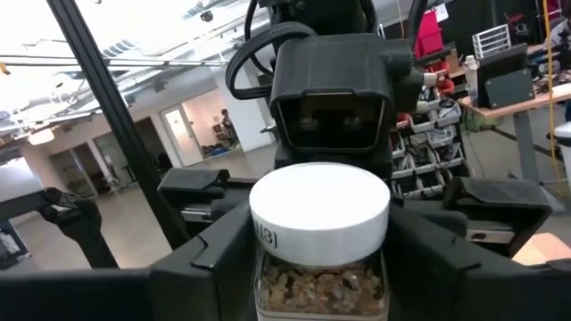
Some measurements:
The span of the white lid at (319, 201) from edge to edge is 38mm.
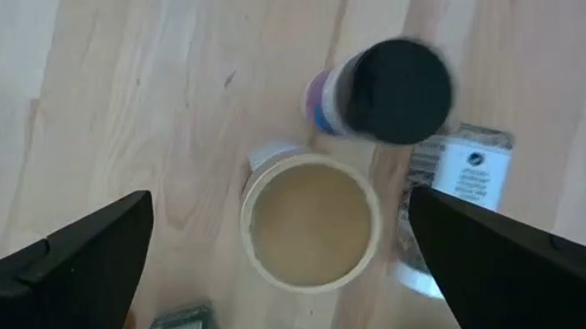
The span of the tan paper cup at (308, 213) from edge to edge is 56mm.
